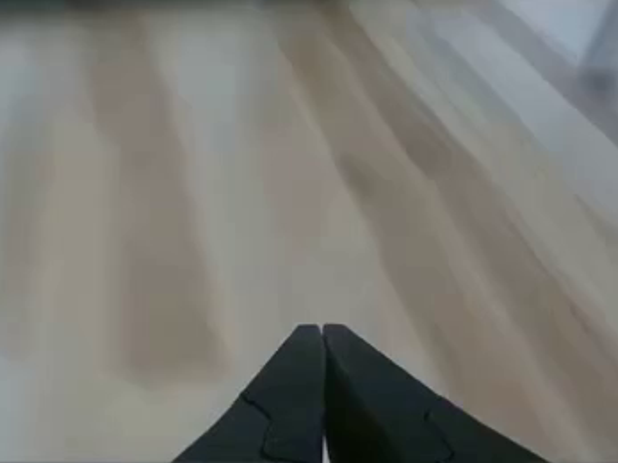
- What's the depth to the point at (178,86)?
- ~406 mm
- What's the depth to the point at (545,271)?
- ~293 mm
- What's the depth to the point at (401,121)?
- ~382 mm
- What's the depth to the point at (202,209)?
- ~314 mm
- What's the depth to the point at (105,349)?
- ~245 mm
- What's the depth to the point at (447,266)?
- ~292 mm
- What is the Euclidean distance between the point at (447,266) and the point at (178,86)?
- ~230 mm
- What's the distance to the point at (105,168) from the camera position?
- ~336 mm
